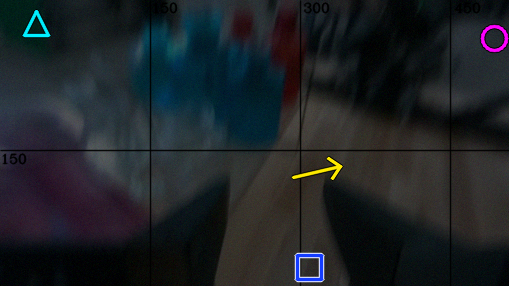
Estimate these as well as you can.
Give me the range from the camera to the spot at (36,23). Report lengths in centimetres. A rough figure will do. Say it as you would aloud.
two hundred fifty-one centimetres
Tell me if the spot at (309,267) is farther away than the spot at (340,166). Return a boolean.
false
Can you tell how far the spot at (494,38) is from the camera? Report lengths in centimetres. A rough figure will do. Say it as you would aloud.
three hundred fifty-nine centimetres
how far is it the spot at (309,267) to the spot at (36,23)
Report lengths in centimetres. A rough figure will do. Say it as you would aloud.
three hundred thirty-nine centimetres
